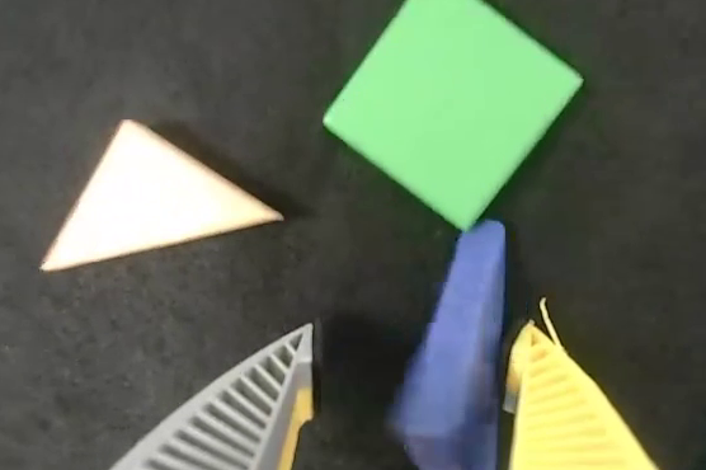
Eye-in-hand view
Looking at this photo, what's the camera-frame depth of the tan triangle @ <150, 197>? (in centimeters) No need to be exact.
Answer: 11 centimeters
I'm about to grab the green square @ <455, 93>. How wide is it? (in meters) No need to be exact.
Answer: 0.03 meters
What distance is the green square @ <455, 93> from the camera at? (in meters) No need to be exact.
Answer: 0.11 meters
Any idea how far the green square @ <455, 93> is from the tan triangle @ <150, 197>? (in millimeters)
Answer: 61 millimeters
